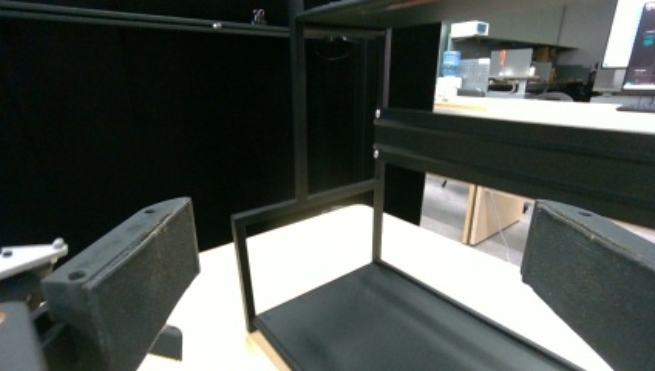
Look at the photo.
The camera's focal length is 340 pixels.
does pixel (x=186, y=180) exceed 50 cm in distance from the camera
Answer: yep
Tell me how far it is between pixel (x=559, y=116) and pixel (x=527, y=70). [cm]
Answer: Straight-line distance, pixel (x=559, y=116) to pixel (x=527, y=70): 348.8 cm.
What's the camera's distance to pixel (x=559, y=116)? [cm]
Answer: Pixel (x=559, y=116) is at a depth of 134.4 cm.
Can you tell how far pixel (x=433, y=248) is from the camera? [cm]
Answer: Pixel (x=433, y=248) appears at a camera distance of 52.5 cm.
